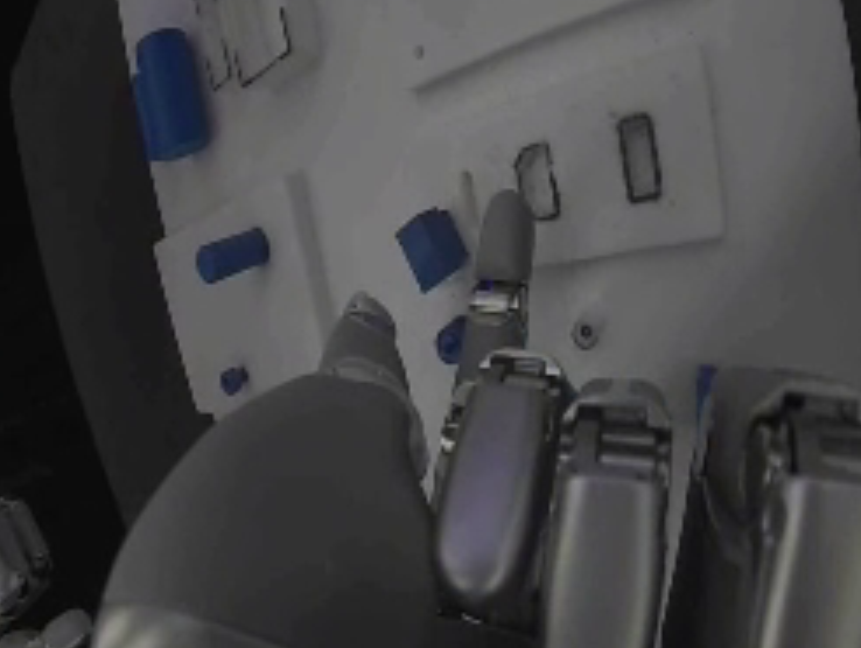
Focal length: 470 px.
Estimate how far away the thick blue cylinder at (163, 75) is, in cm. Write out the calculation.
Physical size ≈ 6.0 cm
Opposite edges: (153, 32), (183, 154)
Size in the image = √((183 − 153)² + (154 − 32)²) = 126 px
Depth = focal length × physical size / size in the image = 470 × 6.0 / 126 = 22.4 cm
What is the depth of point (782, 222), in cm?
12.5
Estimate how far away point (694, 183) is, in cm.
13.3
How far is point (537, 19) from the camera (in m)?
0.146
